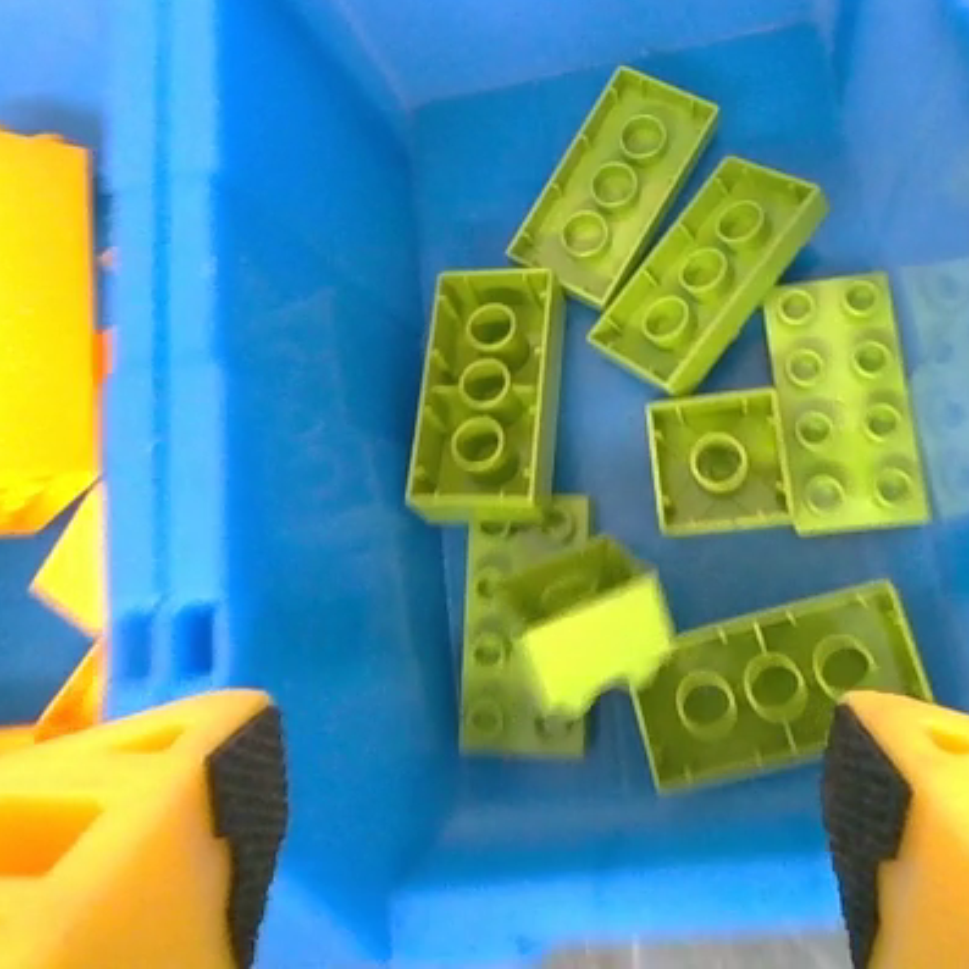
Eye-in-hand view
1. Planning a pinch grasp on the lime-green studded brick at <745, 694>: how wide is it? Roughly is fine.
About 0.03 metres.
2. How long is the lime-green studded brick at <745, 694>, measured along its longest visible side? Roughly is fine.
About 0.06 metres.
3. Compare the depth of the green lego brick at <630, 157> and the lime-green studded brick at <745, 694>. Which is farther?
The green lego brick.
